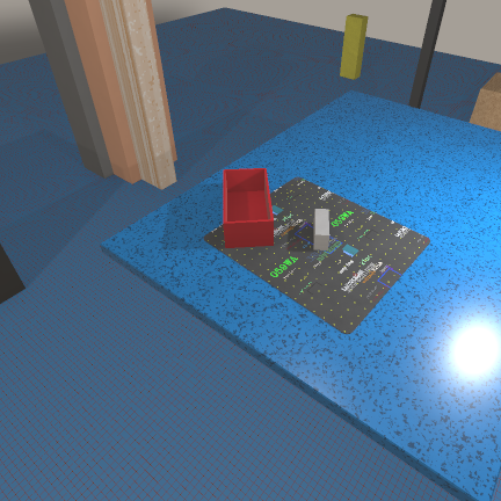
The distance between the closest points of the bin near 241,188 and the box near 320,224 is 8.6 cm.
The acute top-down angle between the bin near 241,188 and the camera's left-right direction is 87°.
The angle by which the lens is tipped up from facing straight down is 47°.
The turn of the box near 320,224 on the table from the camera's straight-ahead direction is 8°.
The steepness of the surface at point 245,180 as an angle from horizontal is 90°.
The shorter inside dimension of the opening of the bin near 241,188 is 9.3 cm.
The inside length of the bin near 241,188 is 19.5 cm.
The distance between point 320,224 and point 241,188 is 25.3 cm.
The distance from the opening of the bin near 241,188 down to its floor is 6.4 cm.
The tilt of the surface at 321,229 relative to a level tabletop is 2°.
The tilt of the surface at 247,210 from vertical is 90°.
